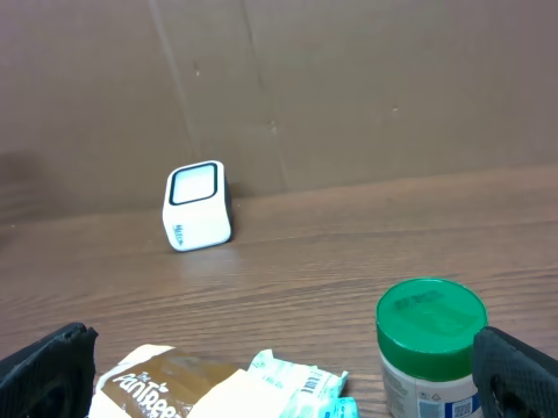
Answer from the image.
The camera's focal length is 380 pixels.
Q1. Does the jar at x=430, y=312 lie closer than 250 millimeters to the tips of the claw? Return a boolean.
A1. true

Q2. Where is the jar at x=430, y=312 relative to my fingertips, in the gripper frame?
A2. 84 millimeters right, then 82 millimeters down, then 110 millimeters forward

